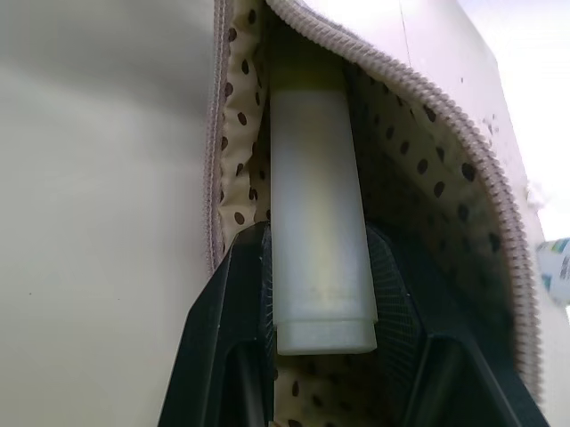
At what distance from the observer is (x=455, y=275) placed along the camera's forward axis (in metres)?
0.079

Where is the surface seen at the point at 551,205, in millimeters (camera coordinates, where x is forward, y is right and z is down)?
(525, 415, -10)

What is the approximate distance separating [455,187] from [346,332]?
3.9cm

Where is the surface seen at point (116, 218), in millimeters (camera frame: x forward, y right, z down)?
(104, -48, 2)

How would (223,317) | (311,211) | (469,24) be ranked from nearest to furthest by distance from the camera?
(223,317) → (311,211) → (469,24)

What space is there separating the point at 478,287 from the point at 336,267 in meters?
0.030

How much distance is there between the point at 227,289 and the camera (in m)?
0.067

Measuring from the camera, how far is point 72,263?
0.095 metres

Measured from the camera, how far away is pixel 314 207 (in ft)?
0.284

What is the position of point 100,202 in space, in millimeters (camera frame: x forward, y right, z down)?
(103, -53, -3)

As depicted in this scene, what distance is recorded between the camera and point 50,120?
100mm

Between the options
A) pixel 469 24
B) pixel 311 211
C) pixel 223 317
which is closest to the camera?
pixel 223 317

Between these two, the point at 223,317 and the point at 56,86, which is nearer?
the point at 223,317

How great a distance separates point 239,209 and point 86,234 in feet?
0.143

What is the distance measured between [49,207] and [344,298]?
0.268 feet

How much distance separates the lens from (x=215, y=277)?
0.229 feet

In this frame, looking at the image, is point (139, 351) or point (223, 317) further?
point (139, 351)

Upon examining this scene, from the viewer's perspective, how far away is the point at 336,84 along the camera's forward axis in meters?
0.099

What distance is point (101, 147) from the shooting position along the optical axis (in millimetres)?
107

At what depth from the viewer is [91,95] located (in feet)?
0.361

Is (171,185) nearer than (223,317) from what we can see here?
No

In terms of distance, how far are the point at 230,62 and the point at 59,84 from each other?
0.182ft

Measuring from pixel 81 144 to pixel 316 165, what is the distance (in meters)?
0.071
